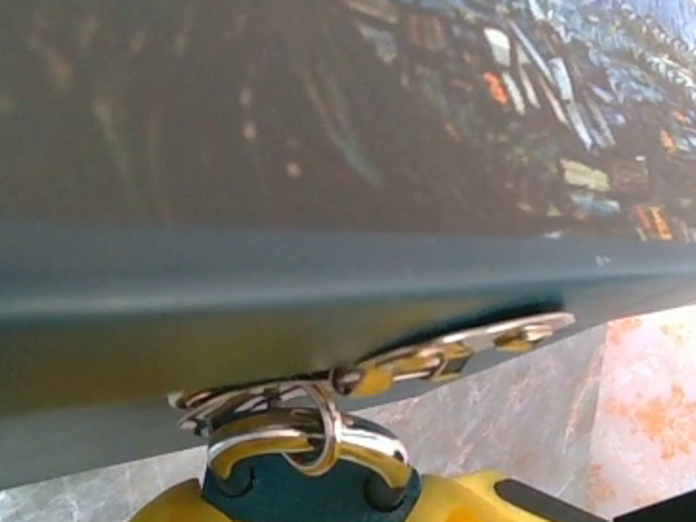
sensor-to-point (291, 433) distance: 7.7 centimeters
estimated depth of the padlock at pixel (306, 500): 8.4 centimeters
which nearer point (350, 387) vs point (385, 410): point (350, 387)
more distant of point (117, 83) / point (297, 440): point (297, 440)
